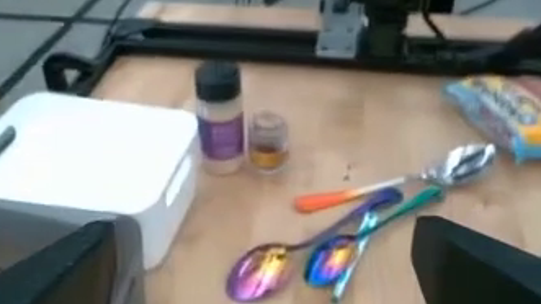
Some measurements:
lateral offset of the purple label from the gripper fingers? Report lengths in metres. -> Should be 0.004 metres left.
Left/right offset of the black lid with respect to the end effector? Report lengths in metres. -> It's 0.007 metres left.
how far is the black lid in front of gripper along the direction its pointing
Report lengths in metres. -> 0.385 metres from the fingertips.
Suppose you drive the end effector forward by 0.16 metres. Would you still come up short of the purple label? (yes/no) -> yes
